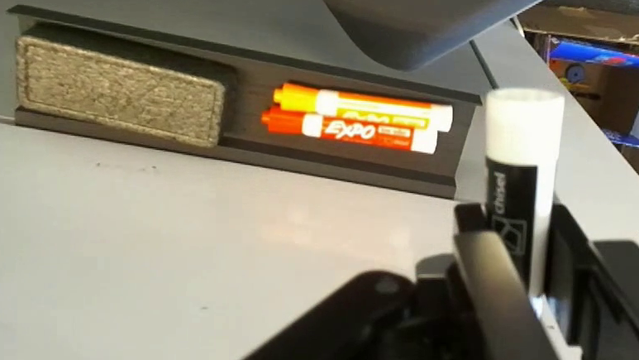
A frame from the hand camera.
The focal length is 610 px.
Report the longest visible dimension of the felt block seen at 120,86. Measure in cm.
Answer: 13.1 cm.
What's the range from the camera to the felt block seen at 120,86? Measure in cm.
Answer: 38.9 cm.
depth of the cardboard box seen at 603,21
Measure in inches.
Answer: 47.9 in.
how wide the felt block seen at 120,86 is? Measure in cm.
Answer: 5.8 cm.
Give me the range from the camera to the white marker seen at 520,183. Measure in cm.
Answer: 14.5 cm.
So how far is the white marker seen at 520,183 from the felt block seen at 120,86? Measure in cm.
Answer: 32.6 cm.
